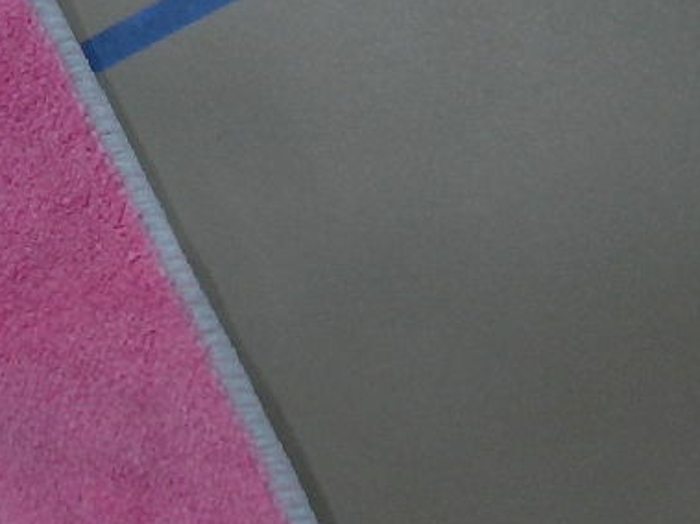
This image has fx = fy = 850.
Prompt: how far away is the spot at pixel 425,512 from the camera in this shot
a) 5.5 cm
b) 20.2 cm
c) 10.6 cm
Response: b) 20.2 cm

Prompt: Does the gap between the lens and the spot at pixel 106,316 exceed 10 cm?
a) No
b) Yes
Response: b) Yes

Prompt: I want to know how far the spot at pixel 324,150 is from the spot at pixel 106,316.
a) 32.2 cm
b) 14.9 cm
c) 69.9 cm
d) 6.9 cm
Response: d) 6.9 cm

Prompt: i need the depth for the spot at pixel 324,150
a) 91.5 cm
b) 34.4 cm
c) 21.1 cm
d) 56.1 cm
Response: c) 21.1 cm

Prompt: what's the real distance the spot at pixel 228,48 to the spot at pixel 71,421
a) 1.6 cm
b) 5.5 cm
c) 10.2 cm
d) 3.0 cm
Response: c) 10.2 cm

